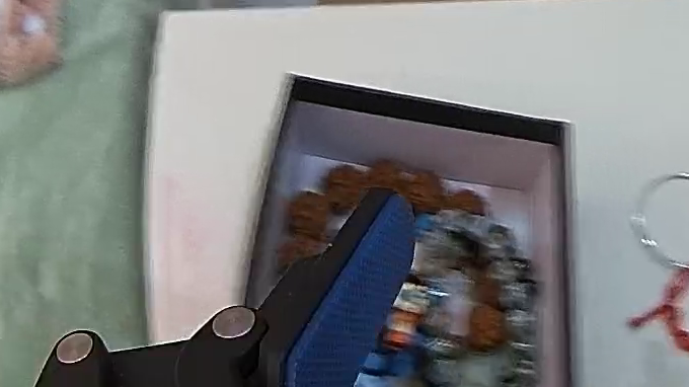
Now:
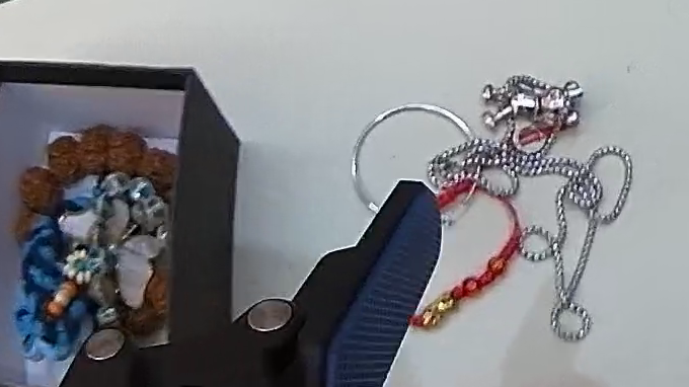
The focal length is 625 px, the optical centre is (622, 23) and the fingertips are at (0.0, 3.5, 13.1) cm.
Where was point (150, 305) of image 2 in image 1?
[480, 335]
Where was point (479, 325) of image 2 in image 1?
out of view
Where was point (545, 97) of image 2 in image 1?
out of view
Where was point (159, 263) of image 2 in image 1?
[494, 298]
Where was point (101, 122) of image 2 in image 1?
[389, 156]
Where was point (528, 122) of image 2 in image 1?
out of view
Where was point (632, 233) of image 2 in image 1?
out of view
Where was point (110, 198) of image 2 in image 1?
[447, 232]
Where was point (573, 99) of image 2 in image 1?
out of view
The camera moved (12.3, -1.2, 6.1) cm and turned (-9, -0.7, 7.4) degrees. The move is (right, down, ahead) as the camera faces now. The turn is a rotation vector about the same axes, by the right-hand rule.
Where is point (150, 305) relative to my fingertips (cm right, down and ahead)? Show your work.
In image 1: (480, 335)
Lens distortion: too large to triangulate
Estimated depth ≈ 15.3 cm
Right of the camera ≈ -16.3 cm
Down from the camera ≈ 9.7 cm
Offset = (right, down, depth) - fingertips = (-16.3, 9.7, 15.3) - (0.0, 3.5, 13.1) = (-16.3, 6.2, 2.2) cm
If I closed now, would that point be between the fingertips? no
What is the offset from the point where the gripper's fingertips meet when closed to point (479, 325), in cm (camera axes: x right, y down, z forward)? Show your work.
In image 1: out of view, so can't triangulate
Estimated depth ≈ 20.2 cm
Right of the camera ≈ -5.1 cm
Down from the camera ≈ 10.9 cm
Offset = (right, down, depth) - fingertips = (-5.1, 10.9, 20.2) - (0.0, 3.5, 13.1) = (-5.1, 7.4, 7.1) cm
If I closed now, would that point be between the fingertips? no
